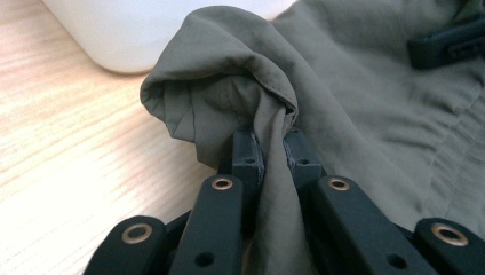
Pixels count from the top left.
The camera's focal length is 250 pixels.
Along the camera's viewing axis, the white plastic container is 15.4 centimetres out.
